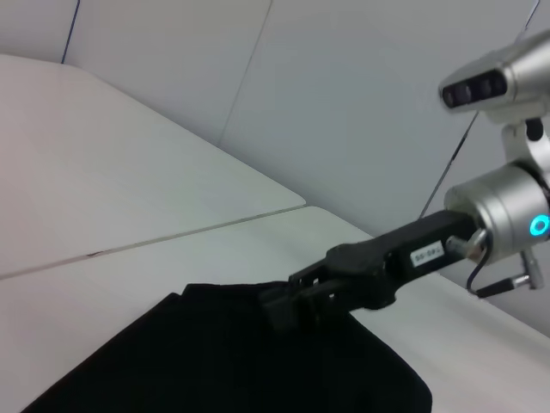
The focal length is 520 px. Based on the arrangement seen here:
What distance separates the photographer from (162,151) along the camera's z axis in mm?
798

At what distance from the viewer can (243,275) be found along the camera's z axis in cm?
53.2

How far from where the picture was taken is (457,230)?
413 mm

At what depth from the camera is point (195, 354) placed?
1.216 ft

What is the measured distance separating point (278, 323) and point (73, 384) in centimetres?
17.4

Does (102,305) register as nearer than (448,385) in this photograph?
Yes

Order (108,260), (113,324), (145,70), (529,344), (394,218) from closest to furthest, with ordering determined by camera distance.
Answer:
(113,324)
(108,260)
(529,344)
(394,218)
(145,70)

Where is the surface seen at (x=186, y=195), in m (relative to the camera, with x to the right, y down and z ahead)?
(-0.106, -0.018, 0.667)

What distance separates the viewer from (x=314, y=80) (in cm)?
86.5

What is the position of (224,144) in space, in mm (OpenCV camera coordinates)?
(-81, -120, 957)

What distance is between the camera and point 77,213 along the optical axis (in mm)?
509

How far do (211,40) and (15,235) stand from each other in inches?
24.00

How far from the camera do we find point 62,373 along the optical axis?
32.0cm

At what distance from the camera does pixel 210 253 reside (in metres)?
0.547

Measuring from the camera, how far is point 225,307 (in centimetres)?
44.2

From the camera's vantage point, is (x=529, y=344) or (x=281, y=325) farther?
(x=529, y=344)

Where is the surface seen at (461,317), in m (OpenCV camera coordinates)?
(0.241, 0.136, 0.661)

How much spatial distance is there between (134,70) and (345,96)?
0.432 metres

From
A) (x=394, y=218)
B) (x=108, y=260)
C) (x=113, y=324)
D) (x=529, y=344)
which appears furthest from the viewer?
(x=394, y=218)

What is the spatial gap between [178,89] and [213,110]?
86 millimetres

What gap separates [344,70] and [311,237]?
295 mm

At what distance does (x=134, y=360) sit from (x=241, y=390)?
0.073 m

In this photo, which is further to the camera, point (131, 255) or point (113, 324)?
point (131, 255)
